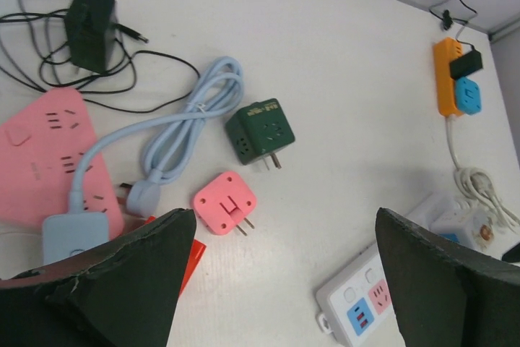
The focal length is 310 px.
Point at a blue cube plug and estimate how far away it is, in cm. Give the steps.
Pixel: (466, 87)
Opposite edges: (465, 77), (470, 114)
Apparent size = sqrt((470 - 465)^2 + (114 - 77)^2) = 37 px
Real size ≈ 7.0 cm
Distance from the camera = focal length * real size / apparent size = 310 * 7.0 / 37 = 58.6 cm
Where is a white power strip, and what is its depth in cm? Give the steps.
Pixel: (353, 298)
Opposite edges: (338, 274), (380, 323)
Apparent size = sqrt((380 - 338)^2 + (323 - 274)^2) = 65 px
Real size ≈ 8.3 cm
Distance from the camera = focal length * real size / apparent size = 310 * 8.3 / 65 = 39.6 cm
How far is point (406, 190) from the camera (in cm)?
51.2
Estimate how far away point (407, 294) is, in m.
0.109
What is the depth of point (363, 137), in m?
0.493
